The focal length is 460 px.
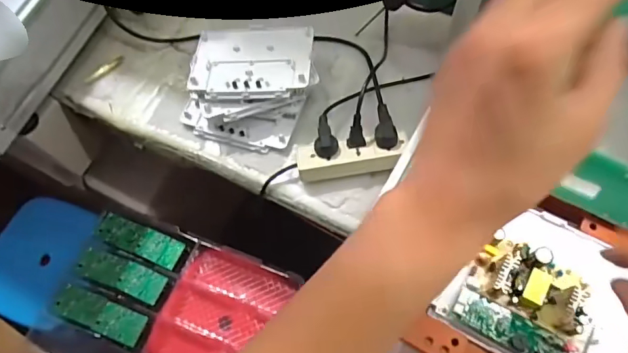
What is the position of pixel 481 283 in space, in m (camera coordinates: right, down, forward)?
(0.151, 0.096, 0.413)

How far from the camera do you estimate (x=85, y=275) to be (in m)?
0.969

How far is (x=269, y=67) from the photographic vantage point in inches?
27.58

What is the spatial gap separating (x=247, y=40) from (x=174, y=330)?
0.586m

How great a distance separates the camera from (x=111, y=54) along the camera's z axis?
32.76 inches

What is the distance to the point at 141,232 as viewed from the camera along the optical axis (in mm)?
981

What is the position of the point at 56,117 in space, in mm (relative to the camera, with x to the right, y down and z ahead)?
(-470, -107, 834)

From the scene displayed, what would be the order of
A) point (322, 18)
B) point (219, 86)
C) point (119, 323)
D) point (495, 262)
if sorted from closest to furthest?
point (495, 262)
point (219, 86)
point (322, 18)
point (119, 323)

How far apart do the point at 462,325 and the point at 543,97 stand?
27.0 cm

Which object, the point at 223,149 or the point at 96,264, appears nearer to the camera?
the point at 223,149

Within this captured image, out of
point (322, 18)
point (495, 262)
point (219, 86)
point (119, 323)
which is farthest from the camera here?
point (119, 323)

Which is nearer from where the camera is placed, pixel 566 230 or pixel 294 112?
pixel 566 230

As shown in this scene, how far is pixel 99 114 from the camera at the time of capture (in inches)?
30.52

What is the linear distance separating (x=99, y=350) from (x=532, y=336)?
0.826 m

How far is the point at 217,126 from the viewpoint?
738mm

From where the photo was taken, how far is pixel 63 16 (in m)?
0.786

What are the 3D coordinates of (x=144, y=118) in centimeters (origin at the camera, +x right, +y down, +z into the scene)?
(-28.4, -9.7, 76.8)

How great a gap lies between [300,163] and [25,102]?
0.471 metres

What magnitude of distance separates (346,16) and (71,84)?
0.494 meters

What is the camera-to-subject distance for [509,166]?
0.205 meters

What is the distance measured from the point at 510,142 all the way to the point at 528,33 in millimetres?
46

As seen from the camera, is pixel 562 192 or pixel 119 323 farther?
pixel 119 323

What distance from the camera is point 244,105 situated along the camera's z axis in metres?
0.691
